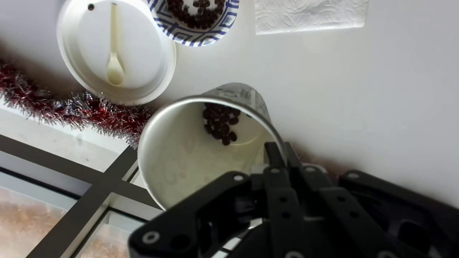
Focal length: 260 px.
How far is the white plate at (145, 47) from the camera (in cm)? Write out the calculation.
Actual span ~ 22.2 cm
Edges: (60, 52), (175, 52)
Apparent span = 175 - 60 = 115 px
Depth = focal length * actual span / apparent span = 260 * 22.2 / 115 = 50.2 cm
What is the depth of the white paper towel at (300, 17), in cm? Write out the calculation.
Actual span ~ 18.2 cm
Edges: (255, 17), (365, 17)
Apparent span = 365 - 255 = 110 px
Depth = focal length * actual span / apparent span = 260 * 18.2 / 110 = 43.0 cm
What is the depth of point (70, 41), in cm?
49.8
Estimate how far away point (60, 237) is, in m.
0.51
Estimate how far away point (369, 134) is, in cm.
53.5
